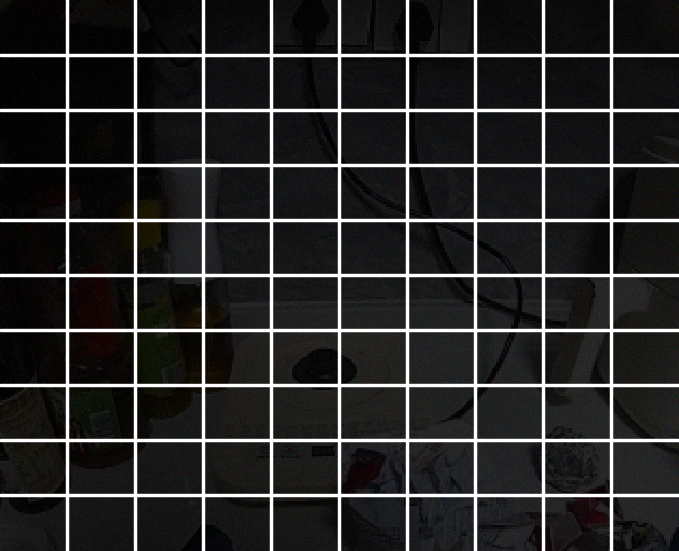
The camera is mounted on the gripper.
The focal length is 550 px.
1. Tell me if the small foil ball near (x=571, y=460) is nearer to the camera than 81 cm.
yes
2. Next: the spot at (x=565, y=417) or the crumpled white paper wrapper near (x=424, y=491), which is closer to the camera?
crumpled white paper wrapper near (x=424, y=491)
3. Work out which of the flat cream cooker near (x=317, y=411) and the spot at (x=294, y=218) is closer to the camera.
flat cream cooker near (x=317, y=411)
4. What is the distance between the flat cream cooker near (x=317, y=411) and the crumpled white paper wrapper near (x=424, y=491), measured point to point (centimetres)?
16
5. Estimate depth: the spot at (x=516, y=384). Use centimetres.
51
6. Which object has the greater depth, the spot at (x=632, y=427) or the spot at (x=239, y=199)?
spot at (x=239, y=199)
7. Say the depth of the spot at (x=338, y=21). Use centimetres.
46
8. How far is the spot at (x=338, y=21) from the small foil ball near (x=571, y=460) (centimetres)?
42
